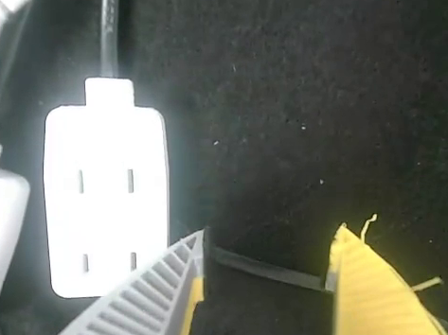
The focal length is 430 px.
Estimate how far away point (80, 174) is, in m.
0.118
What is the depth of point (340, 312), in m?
0.096
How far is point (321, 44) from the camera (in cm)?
13.6
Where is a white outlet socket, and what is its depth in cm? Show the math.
Pixel: (105, 191)
Edges: (44, 187), (168, 187)
Size in pixels = 168 − 44 = 124 px
Physical size ≈ 3.3 cm
Depth = focal length × physical size / size in pixels = 430 × 3.3 / 124 = 11.4 cm
